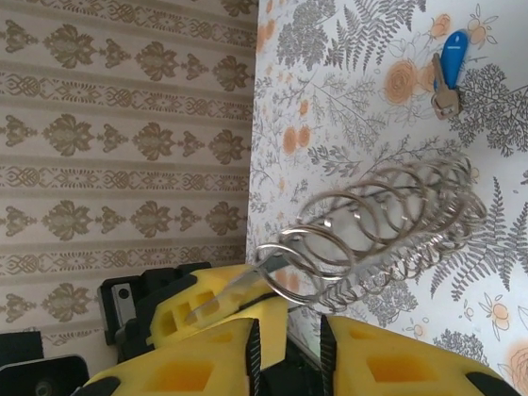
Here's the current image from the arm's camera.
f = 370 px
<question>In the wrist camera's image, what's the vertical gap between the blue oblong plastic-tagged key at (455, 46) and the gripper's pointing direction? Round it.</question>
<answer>up by 5 centimeters</answer>
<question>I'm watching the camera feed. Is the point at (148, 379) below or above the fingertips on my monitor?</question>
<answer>below</answer>
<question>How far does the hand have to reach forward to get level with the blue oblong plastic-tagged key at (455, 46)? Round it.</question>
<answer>23 centimeters</answer>
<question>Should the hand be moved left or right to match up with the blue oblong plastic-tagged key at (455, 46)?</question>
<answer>right</answer>
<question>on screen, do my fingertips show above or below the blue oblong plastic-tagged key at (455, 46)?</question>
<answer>below</answer>
